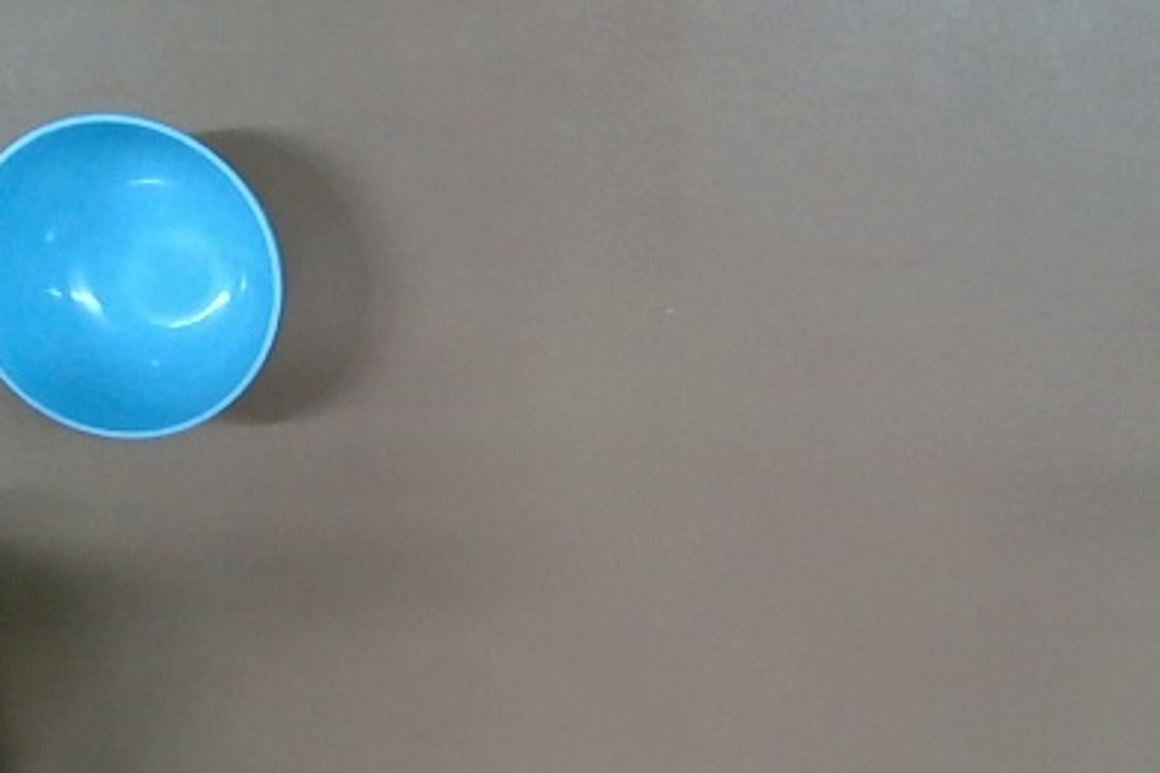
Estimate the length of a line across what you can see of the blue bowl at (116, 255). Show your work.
Real size ≈ 12.9 cm
Edges: (8, 386), (225, 169)
Size in pixels = √((225 - 8)² + (386 - 169)²) = 307 px
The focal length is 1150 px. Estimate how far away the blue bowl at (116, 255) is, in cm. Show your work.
Distance = focal length · real size / size in pixels = 1150 · 12.9 / 307 = 48.3 cm
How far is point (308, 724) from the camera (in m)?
0.578
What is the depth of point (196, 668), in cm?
57.1
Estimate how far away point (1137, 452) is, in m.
0.549
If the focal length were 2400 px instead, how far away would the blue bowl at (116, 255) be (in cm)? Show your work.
Distance = focal length · real size / size in pixels = 2400 · 12.9 / 307 = 100.8 cm
